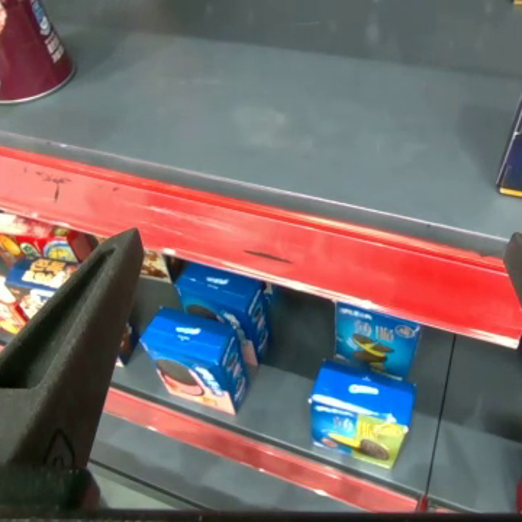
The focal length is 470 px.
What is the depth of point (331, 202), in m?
0.237
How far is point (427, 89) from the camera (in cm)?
30.1
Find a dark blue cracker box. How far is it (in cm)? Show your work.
Pixel: (361, 403)
Endpoints: (311, 401), (407, 428)
Apparent size = √((407 − 311)² + (428 − 401)²) = 100 px
True size ≈ 9.9 cm
Distance = focal length × true size / apparent size = 470 × 9.9 / 100 = 46.5 cm
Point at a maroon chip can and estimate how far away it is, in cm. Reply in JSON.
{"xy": [3, 41], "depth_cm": 28.7}
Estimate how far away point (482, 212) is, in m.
0.228
